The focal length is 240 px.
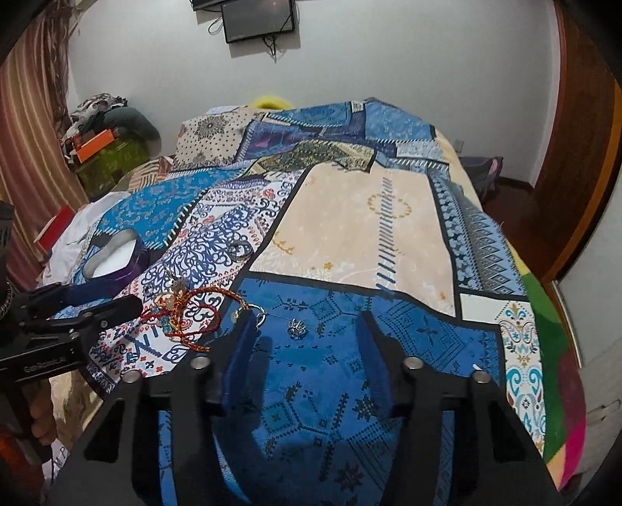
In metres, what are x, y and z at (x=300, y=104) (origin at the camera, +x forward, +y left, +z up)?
(1.241, 0.016, 0.924)

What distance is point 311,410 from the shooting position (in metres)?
0.095

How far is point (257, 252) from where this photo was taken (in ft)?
0.657

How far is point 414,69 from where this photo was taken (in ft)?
3.132

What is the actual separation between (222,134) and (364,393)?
0.668 m

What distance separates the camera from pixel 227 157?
55.8 cm

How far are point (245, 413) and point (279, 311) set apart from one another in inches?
2.79

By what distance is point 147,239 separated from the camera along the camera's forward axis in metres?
0.301

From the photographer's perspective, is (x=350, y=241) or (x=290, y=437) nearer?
(x=290, y=437)

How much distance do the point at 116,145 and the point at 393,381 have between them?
5.974 ft

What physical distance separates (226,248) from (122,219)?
0.883ft

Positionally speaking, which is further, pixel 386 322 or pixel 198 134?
pixel 198 134

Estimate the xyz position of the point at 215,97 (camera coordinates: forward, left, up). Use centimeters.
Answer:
(120.7, 56.2, 102.2)

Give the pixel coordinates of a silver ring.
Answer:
(297, 328)

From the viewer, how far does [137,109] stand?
1212 millimetres

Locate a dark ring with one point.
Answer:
[240, 250]

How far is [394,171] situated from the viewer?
333mm

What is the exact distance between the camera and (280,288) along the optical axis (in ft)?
0.539

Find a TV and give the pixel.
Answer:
[256,19]

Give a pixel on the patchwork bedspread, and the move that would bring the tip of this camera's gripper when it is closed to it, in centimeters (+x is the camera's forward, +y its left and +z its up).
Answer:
[361, 217], offset (11.3, -5.9, 7.8)

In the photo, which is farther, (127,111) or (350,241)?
(127,111)
